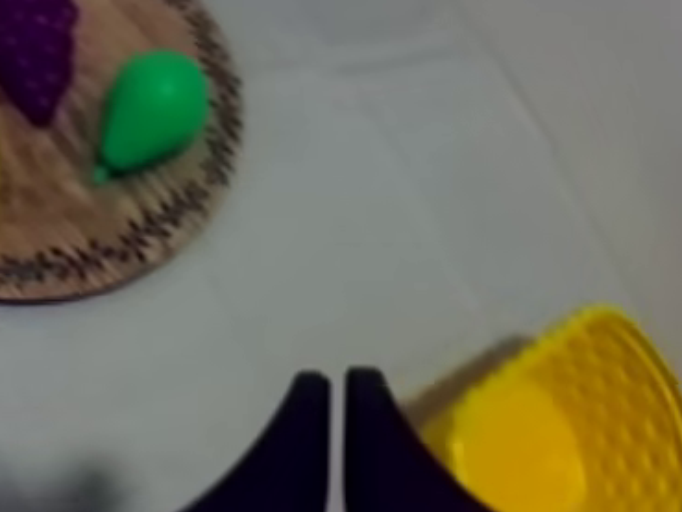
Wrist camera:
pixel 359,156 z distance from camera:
51.1 cm
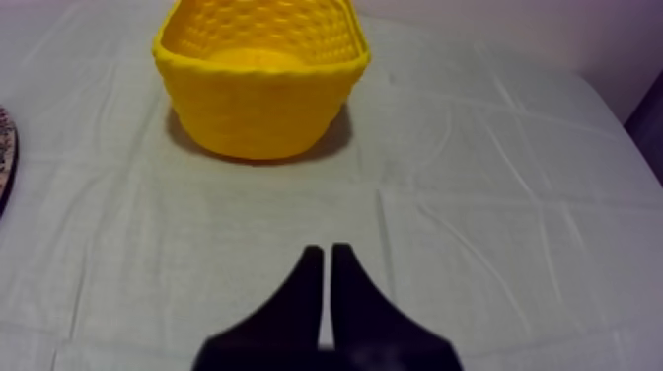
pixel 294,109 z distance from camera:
28.3 cm
